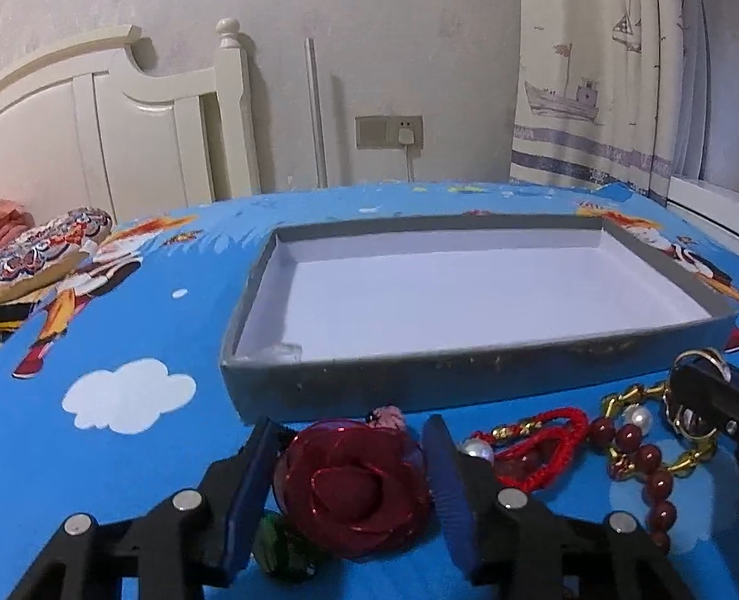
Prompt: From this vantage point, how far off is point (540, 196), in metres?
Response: 0.499 m

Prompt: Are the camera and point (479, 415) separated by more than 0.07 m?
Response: Yes

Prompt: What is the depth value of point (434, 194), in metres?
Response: 0.489 m

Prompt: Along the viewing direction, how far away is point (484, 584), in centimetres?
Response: 5.8 cm

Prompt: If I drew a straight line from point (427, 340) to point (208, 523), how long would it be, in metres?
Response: 0.152 m

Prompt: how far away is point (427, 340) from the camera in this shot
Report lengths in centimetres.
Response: 20.1 cm

